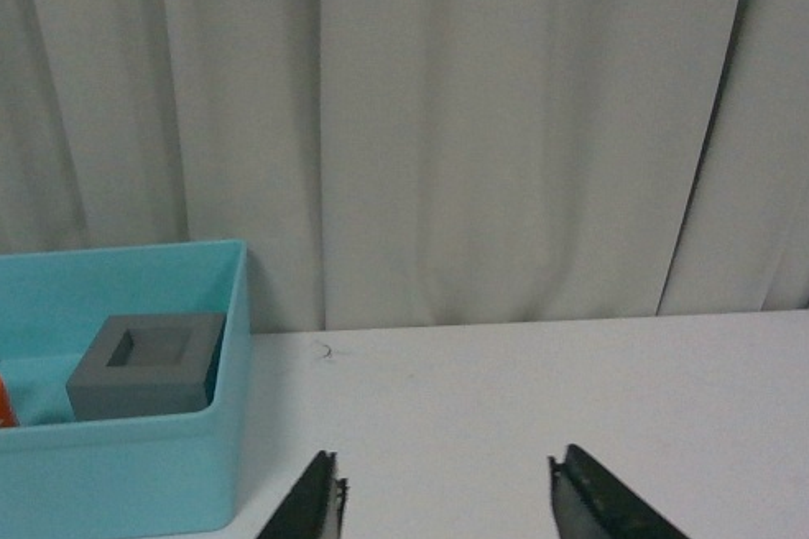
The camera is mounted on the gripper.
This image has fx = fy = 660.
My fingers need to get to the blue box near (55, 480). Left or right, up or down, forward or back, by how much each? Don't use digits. One hundred eighty-eight millimetres left, two hundred one millimetres down, two hundred one millimetres forward
